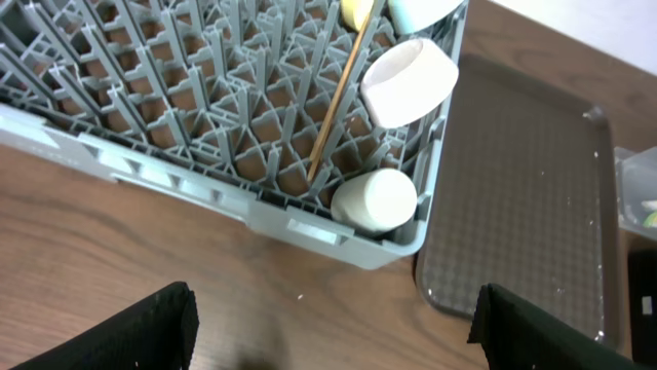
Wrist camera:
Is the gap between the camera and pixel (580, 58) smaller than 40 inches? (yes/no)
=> yes
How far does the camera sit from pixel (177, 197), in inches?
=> 15.0 inches
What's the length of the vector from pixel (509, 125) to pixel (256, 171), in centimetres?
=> 39.4 centimetres
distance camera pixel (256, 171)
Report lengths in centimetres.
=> 40.3 centimetres
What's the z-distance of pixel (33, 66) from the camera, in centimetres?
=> 38.1 centimetres
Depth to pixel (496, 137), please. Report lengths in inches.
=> 19.9 inches
